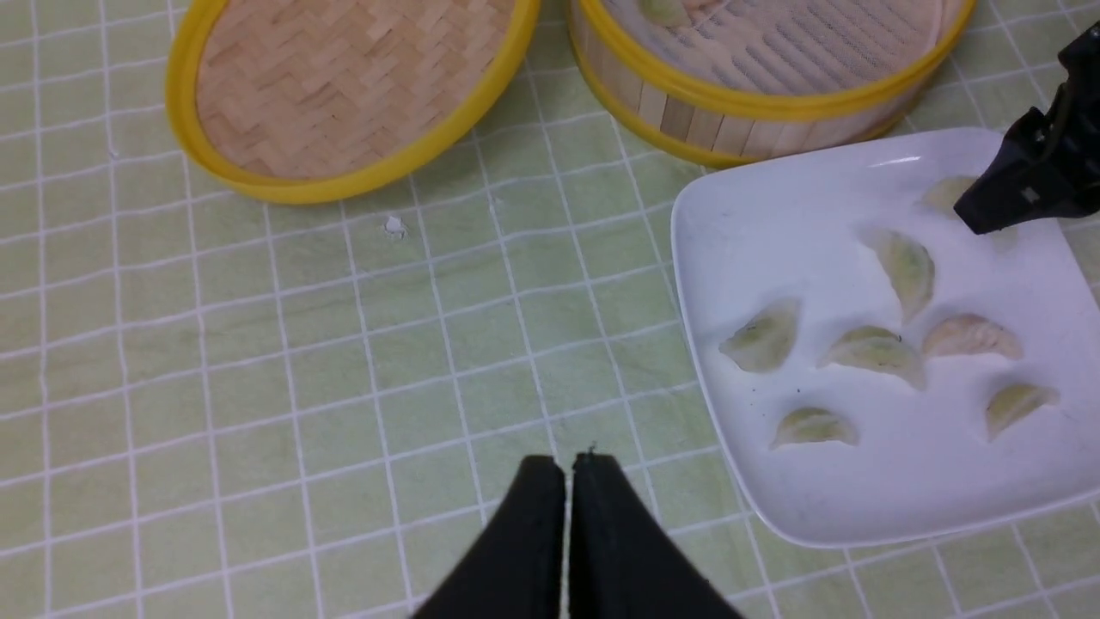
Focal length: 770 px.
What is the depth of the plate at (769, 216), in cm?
46.5
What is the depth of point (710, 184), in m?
0.48
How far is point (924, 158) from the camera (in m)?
0.50
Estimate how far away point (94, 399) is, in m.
0.46
